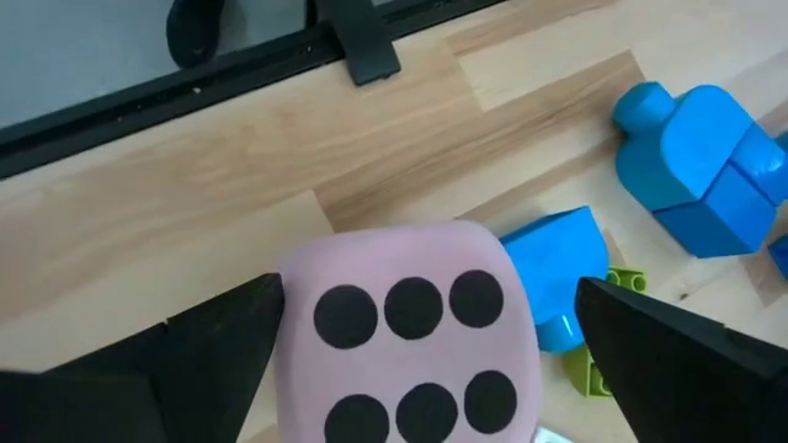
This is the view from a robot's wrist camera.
the pink die seen at column 409, row 355 distance from fingertips:
18mm.
lateral correction for the small blue block seen at column 685, row 131:
Right.
the small blue block seen at column 685, row 131 forward distance from tips along the approach axis:
112mm.
